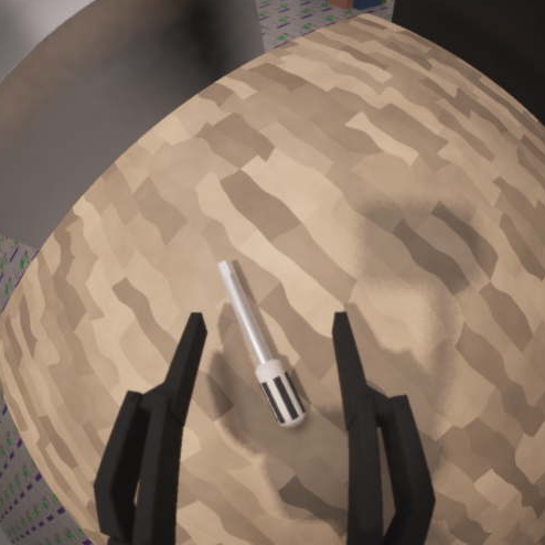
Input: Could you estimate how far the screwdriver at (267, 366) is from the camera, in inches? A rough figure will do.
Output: ~6 inches
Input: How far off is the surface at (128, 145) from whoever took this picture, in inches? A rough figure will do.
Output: ~19 inches
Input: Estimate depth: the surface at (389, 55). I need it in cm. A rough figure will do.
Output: ~21 centimeters
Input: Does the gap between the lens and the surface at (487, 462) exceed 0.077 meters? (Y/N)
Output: Y
